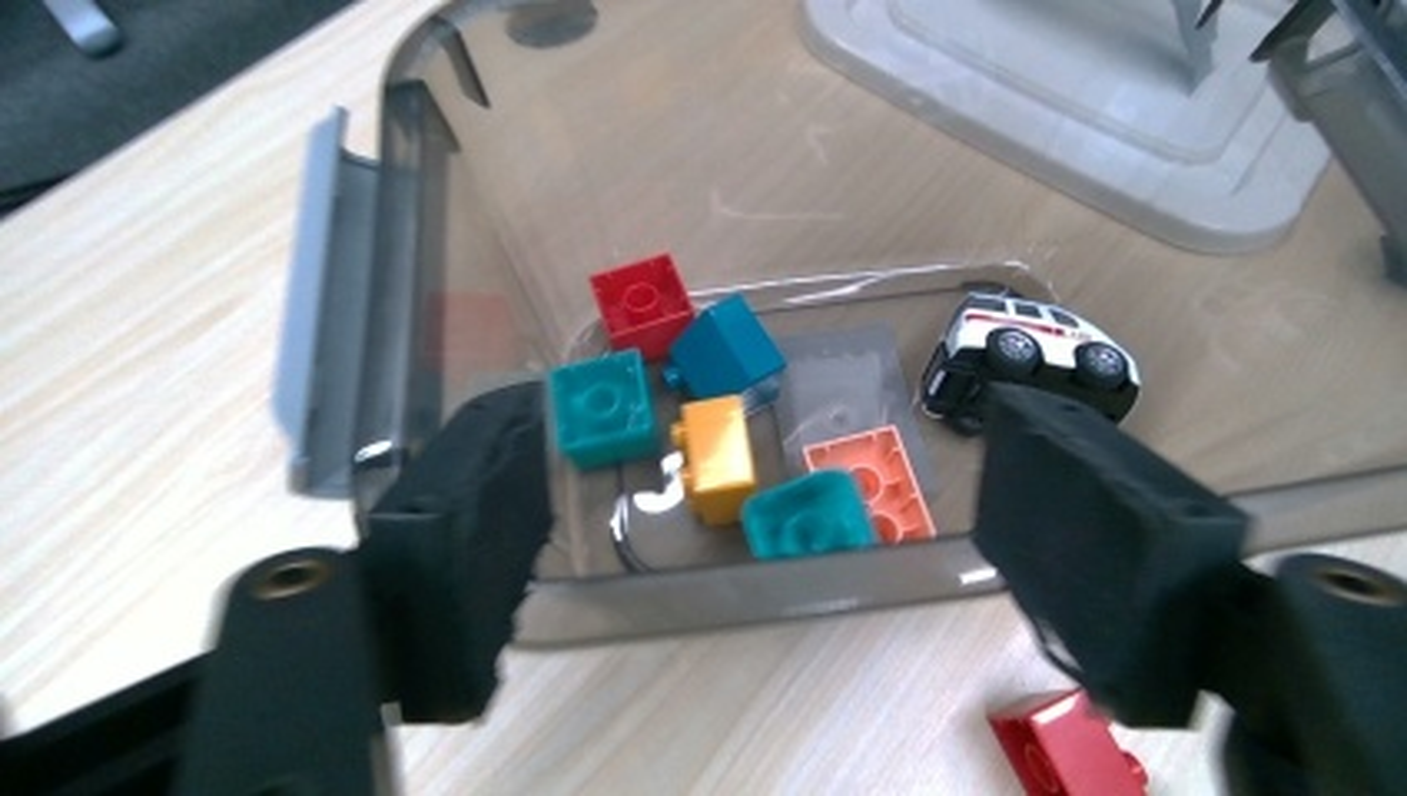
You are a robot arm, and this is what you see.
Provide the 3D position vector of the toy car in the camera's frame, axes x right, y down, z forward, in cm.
(10.1, -1.9, 23.1)
